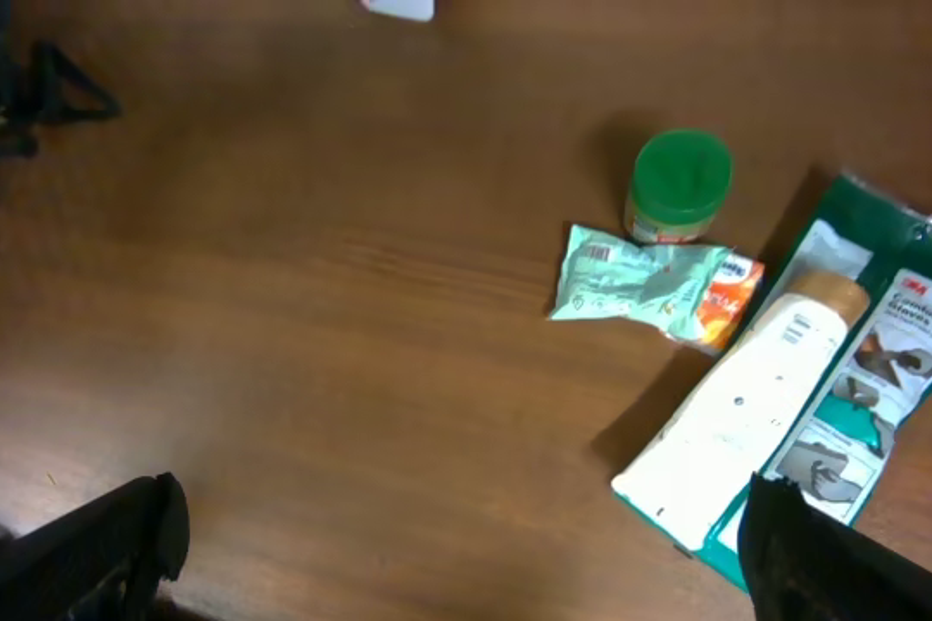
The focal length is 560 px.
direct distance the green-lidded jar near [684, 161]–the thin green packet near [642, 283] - 9.3 centimeters
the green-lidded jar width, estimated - 6.1 centimeters
